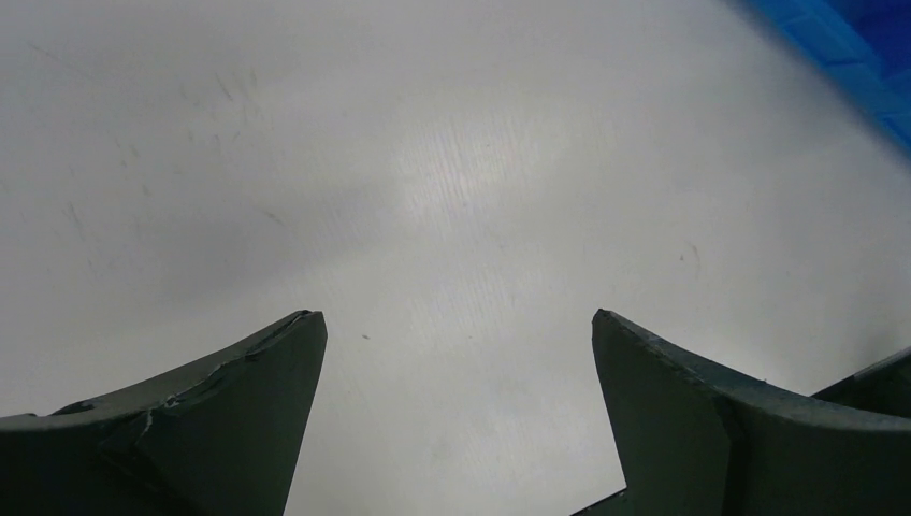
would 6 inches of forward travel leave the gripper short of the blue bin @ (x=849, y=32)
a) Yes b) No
a
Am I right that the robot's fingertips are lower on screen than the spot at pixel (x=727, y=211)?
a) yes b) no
a
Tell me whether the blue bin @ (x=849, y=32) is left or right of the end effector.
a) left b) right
b
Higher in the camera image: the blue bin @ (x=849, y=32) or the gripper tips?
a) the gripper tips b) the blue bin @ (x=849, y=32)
b
